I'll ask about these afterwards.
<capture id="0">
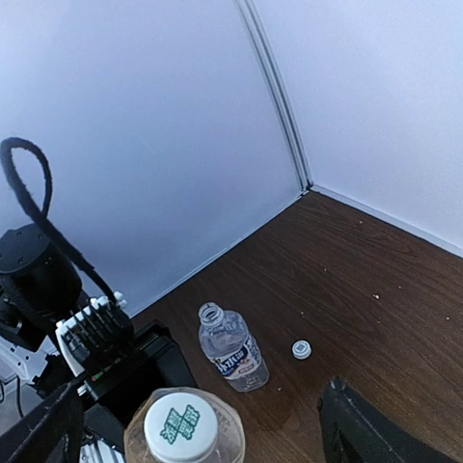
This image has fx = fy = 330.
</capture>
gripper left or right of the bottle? left
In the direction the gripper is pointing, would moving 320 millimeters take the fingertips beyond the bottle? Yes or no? yes
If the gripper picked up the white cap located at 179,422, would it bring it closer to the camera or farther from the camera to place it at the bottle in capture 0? farther
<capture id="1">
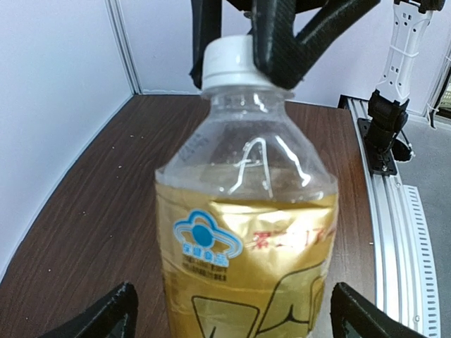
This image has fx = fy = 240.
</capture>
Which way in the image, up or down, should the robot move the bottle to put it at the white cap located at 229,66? up
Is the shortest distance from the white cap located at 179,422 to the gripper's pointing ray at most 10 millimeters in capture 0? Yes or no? no
